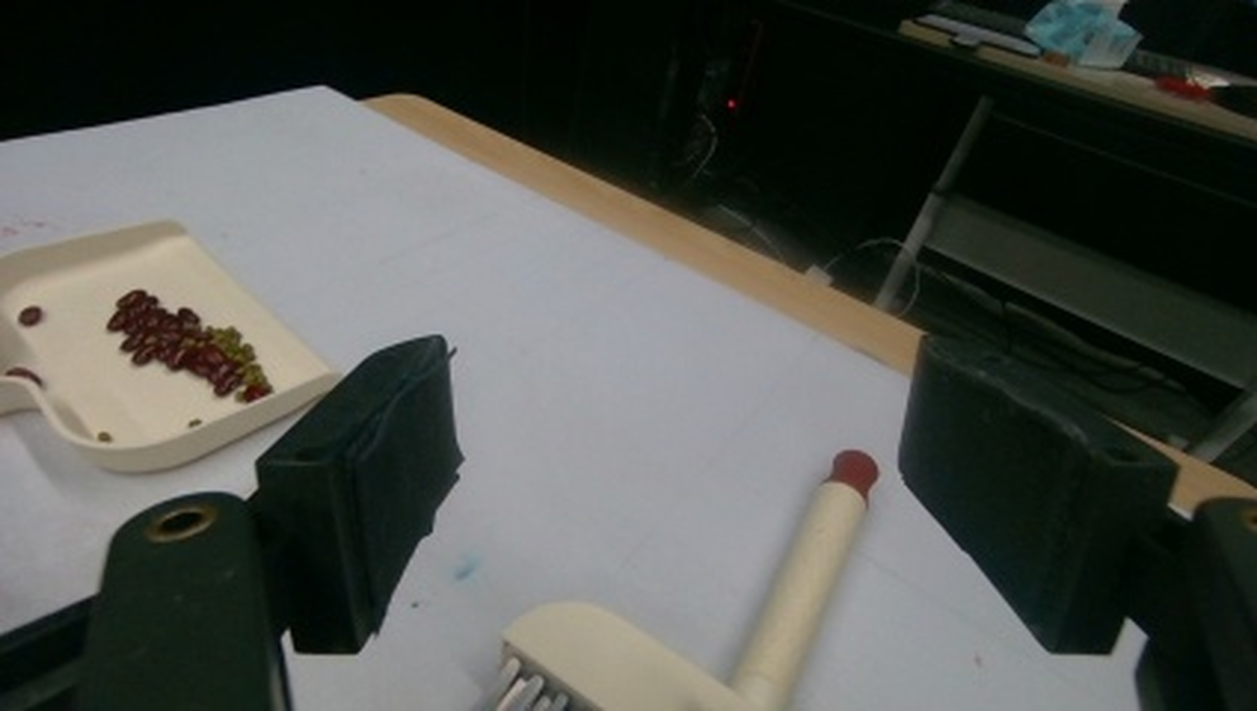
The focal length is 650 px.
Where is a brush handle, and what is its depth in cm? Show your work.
Pixel: (778, 647)
Opposite edges: (783, 568), (832, 589)
Apparent size = sqrt((832 - 783)^2 + (589 - 568)^2) = 53 px
True size: about 2.0 cm
Depth = focal length * true size / apparent size = 650 * 2.0 / 53 = 24.5 cm
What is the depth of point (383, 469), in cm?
7.3
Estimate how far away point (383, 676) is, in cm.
21.7
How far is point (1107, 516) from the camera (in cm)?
6.6
